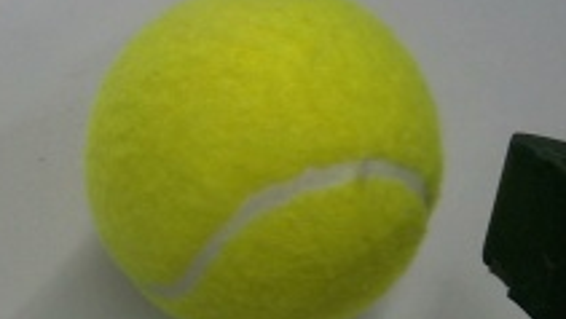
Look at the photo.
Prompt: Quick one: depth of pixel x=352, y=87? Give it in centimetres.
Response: 8.8

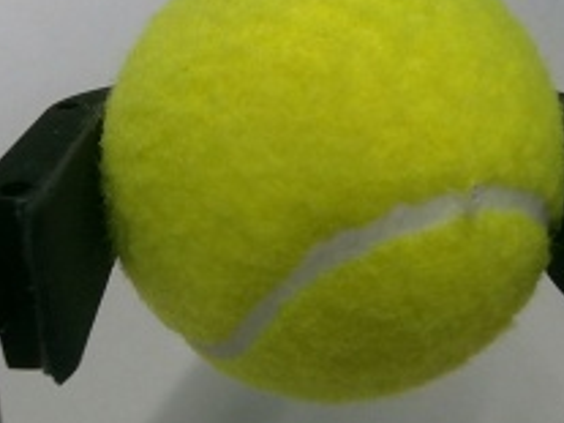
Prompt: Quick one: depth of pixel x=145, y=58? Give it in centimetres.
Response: 8.0

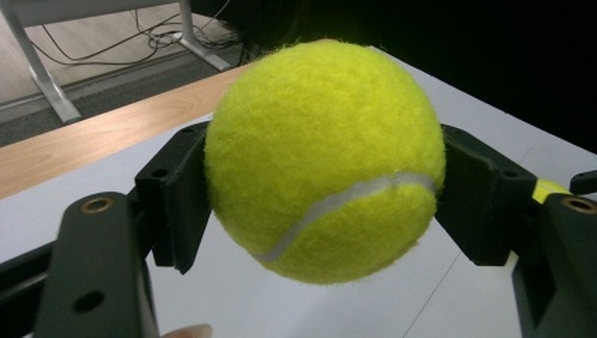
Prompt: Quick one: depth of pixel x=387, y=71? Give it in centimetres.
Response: 7.8

